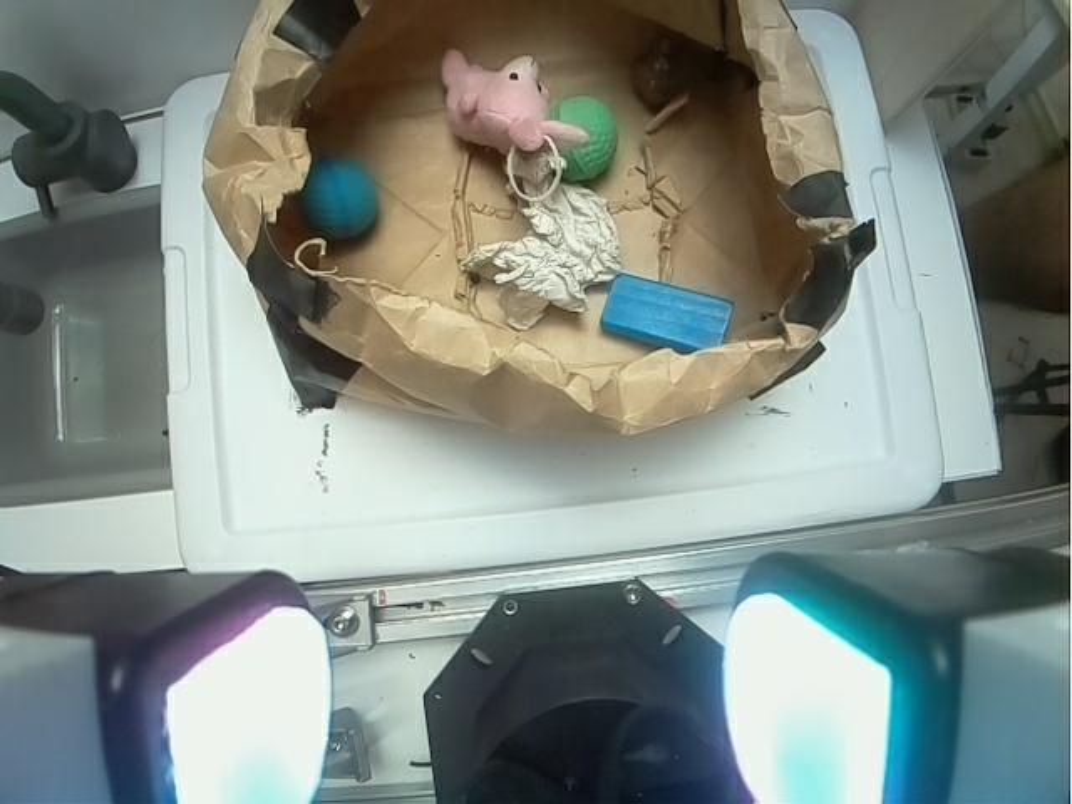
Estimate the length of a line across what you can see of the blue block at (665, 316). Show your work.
Real size ~ 6.2 cm
Edge pixels: (607, 301), (727, 333)
Apparent size = sqrt((727 - 607)**2 + (333 - 301)**2) = 124 px
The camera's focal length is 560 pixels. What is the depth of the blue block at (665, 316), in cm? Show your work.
Distance from the camera = focal length * real size / apparent size = 560 * 6.2 / 124 = 28.0 cm
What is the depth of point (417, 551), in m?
0.288
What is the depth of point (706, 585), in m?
0.284
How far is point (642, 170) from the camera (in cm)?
29.9
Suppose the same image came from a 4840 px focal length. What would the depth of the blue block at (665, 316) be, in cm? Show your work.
Distance from the camera = focal length * real size / apparent size = 4840 * 6.2 / 124 = 242.0 cm
